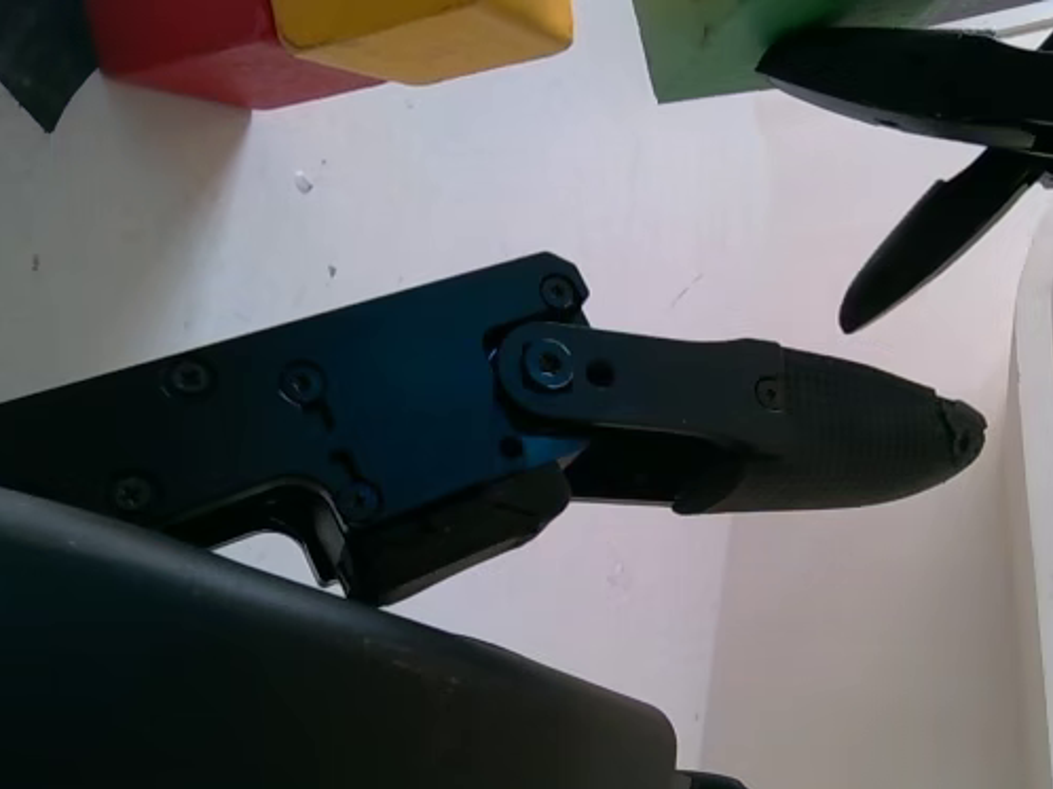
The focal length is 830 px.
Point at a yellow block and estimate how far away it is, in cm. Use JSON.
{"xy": [394, 41], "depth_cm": 15.7}
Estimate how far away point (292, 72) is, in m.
0.182
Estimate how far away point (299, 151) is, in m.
0.227
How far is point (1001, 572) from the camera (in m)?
0.586
